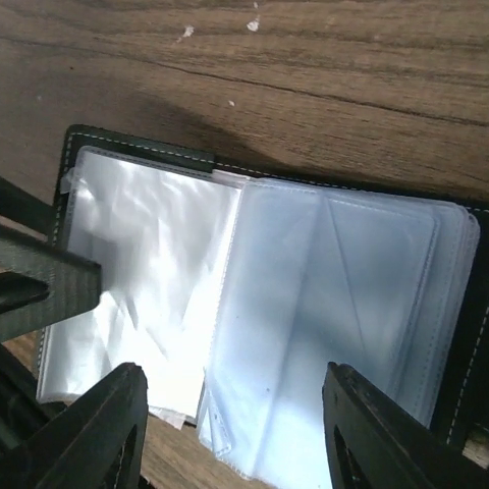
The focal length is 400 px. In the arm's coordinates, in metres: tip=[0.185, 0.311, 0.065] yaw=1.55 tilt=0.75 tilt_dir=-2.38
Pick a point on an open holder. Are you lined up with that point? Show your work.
Open holder: at (486, 275)
Going straight down, the gripper lands at: (291, 362)
Error right in the picture ≈ 0.050 m
Error up in the picture ≈ 0.027 m
Picture right, in the arm's axes = (cos(yaw), sin(yaw)) = (cos(1.55), sin(1.55)) = (0.021, 1.000)
Picture up, in the arm's axes = (-sin(yaw), cos(yaw)) = (-1.000, 0.021)
Move = error right × picture right + error up × picture up = 0.050 × (0.021, 1.000) + 0.027 × (-1.000, 0.021) = (-0.026, 0.051) m
Target = tip + move = (0.185, 0.311) + (-0.026, 0.051) = (0.159, 0.362) m
Distance to move = √((-0.026)² + 0.051²) = 0.057 m
Lined up (within 0.02 m)? 0.057 ≥ 0.02, so no
